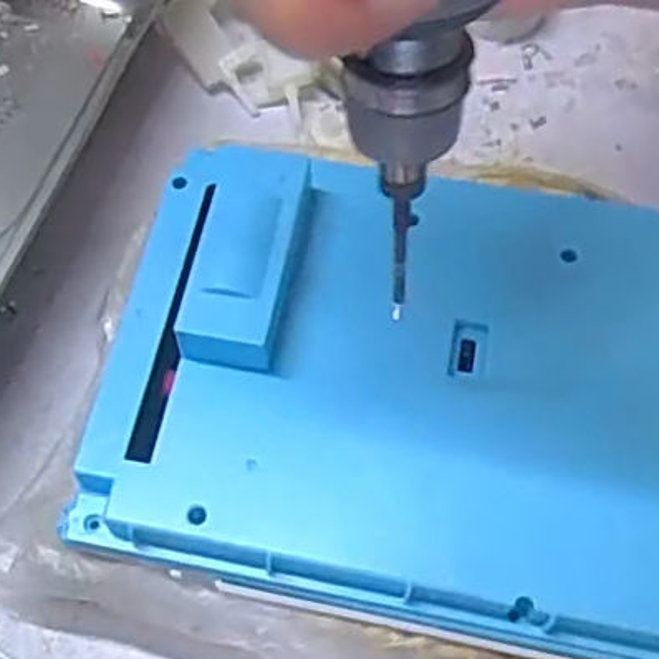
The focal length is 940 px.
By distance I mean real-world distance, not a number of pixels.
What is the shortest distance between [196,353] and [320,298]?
0.120ft

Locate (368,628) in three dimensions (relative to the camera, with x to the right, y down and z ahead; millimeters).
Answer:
(10, 77, 241)

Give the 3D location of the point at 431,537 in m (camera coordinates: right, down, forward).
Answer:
(0.025, 0.051, 0.230)

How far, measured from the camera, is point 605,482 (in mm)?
237

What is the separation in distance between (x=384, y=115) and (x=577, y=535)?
11.8 centimetres

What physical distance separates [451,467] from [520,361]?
3.6cm

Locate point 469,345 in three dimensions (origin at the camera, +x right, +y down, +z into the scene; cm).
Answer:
(3.8, 0.5, 25.8)

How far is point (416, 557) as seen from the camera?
228 millimetres

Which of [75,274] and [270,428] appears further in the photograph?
[75,274]

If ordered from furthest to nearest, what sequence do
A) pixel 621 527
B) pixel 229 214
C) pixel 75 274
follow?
pixel 75 274 > pixel 229 214 > pixel 621 527

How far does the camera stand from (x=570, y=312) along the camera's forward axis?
262 millimetres

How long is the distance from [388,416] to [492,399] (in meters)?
0.03

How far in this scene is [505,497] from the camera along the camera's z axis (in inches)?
9.24

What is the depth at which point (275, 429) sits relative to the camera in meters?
0.24

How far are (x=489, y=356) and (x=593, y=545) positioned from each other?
5.5 centimetres

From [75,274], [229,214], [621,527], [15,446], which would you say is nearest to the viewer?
[621,527]

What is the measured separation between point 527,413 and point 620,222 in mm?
67

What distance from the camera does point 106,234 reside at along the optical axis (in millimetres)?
342

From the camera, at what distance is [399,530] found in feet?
0.76

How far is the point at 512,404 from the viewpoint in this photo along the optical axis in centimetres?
24.7

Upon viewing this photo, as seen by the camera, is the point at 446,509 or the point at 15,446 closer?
the point at 446,509

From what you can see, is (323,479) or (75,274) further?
(75,274)

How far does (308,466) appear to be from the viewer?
23.9 cm
